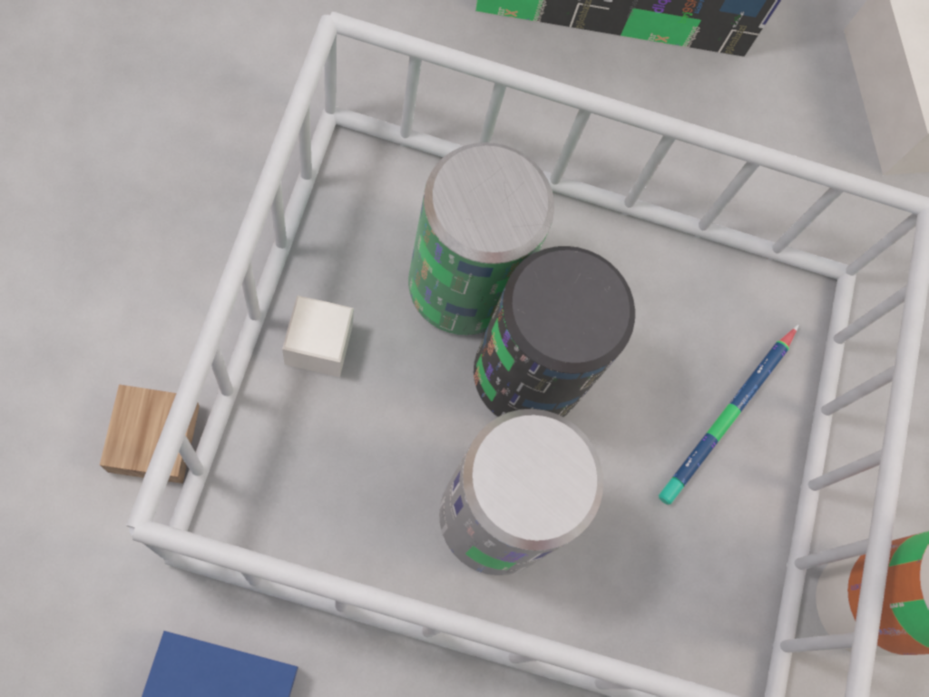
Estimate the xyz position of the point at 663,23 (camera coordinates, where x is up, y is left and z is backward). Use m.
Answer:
(0.211, -0.129, -0.694)

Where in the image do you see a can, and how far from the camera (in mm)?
(553, 331), 513 mm

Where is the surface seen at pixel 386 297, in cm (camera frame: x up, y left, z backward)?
(3.1, 4.6, -63.8)

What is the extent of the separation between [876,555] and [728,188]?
222 millimetres

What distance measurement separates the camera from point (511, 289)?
0.518m

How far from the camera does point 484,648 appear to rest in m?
0.572

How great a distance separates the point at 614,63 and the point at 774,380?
0.233 meters

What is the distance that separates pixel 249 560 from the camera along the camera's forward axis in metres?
0.477

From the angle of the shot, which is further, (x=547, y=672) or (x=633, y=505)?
(x=633, y=505)

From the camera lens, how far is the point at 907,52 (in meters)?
0.668

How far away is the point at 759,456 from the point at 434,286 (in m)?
0.223

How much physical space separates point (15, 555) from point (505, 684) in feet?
0.889

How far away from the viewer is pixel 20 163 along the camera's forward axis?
63.6 cm

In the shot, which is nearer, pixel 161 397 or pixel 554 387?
pixel 554 387

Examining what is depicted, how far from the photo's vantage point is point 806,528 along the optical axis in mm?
613

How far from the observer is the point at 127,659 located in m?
0.560

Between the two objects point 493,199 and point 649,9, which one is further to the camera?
point 649,9

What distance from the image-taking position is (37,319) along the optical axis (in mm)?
609
